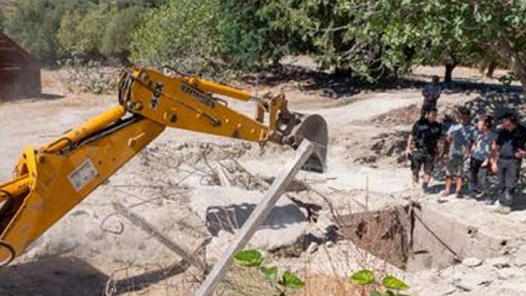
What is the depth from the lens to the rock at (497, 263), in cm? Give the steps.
Opposite edges: (487, 263), (511, 260)
Actual span across the view ≈ 26.5 cm
Apparent span = sqrt((511 - 487)^2 + (263 - 260)^2) = 24 px
Focal length ≈ 640 px
Distance = focal length * actual span / apparent span = 640 * 26.5 / 24 = 706.7 cm
